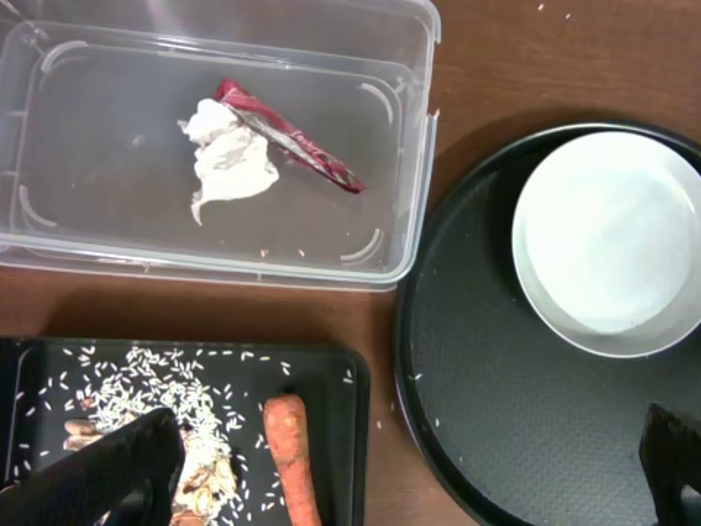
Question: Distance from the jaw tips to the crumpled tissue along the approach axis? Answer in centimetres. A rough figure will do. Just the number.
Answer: 27

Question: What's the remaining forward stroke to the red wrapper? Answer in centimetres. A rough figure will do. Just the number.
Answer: 28

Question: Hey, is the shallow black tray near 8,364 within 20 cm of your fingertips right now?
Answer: No

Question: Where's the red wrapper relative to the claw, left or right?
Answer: left

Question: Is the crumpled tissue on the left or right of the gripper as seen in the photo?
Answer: left

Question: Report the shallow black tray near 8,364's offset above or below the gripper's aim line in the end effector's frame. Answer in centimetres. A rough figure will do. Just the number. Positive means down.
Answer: 14

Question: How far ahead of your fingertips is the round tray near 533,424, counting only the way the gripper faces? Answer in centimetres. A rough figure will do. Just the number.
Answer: 22

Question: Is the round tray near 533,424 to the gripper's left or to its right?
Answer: right

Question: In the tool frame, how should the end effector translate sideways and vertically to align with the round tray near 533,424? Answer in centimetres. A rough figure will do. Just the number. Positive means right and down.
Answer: (10, 22)

